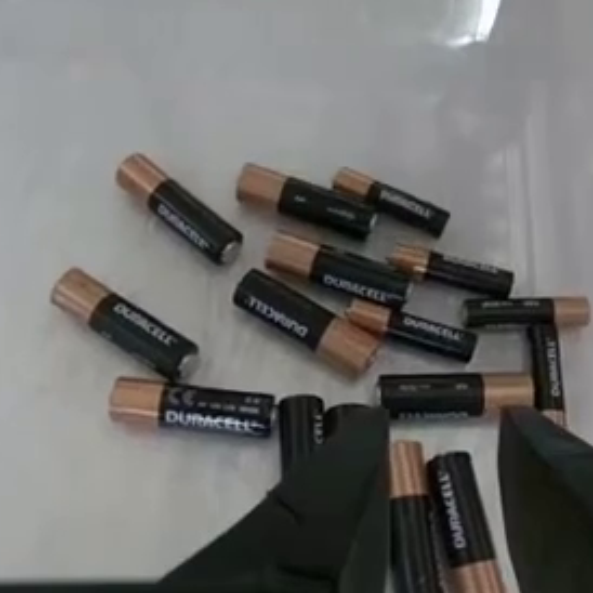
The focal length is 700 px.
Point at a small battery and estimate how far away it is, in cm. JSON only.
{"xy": [128, 327], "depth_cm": 21.4}
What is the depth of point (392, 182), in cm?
26.0
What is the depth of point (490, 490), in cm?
21.7
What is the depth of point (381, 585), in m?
0.091
